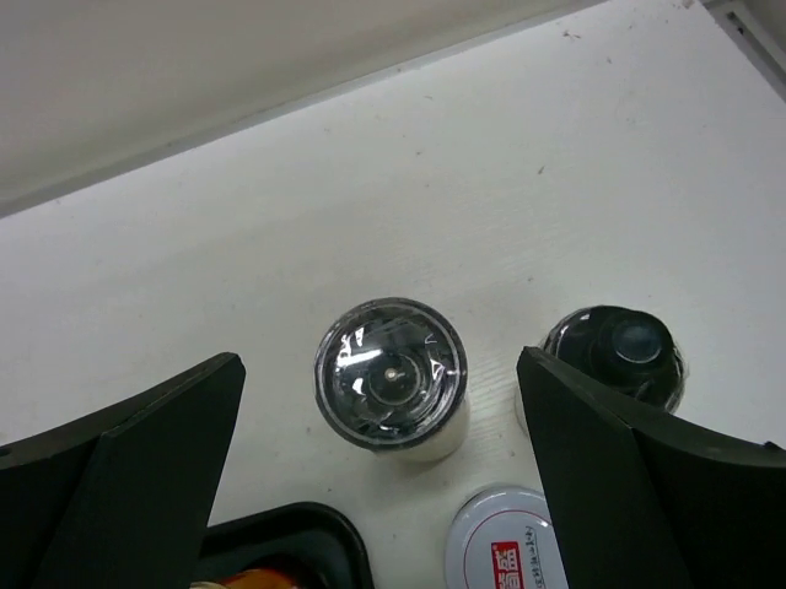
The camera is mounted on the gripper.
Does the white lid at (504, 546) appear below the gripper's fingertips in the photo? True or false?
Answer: True.
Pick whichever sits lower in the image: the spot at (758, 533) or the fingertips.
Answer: The spot at (758, 533).
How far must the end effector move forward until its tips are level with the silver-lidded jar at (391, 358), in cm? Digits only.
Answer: 2.4
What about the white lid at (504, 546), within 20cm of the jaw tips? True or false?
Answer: True.
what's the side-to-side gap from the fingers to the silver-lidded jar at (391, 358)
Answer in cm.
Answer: 0.4 to the right
